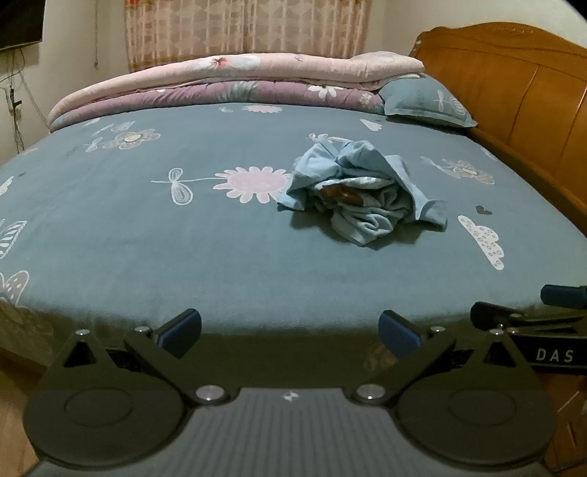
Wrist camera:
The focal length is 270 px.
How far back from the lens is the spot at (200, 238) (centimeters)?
It's about 33.2 cm away.

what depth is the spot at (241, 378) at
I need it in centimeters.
It's 25.1 cm away.

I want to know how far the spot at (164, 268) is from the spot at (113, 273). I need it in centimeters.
They're about 6.8 cm apart.

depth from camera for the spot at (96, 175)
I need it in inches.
Estimated at 17.9 in.

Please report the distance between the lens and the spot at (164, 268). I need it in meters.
The spot at (164, 268) sits about 0.293 m away.

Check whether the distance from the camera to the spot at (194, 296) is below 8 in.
no

